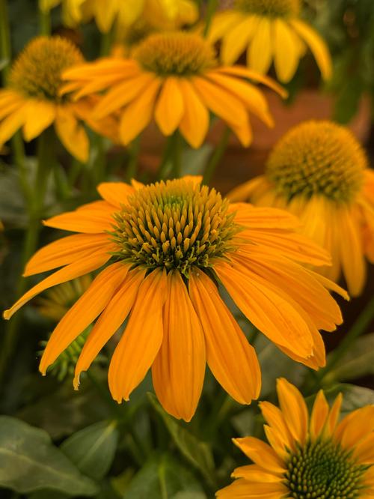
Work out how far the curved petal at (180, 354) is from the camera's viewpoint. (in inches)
7.9 in.
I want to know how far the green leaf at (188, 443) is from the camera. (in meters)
About 0.250 m from the camera.
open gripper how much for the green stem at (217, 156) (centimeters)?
Around 0.4 cm, I'd say.
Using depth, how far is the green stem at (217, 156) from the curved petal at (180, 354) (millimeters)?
Close to 144 mm.
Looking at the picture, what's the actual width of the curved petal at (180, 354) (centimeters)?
1.1 cm or so.
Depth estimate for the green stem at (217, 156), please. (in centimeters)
Approximately 32.9 cm.
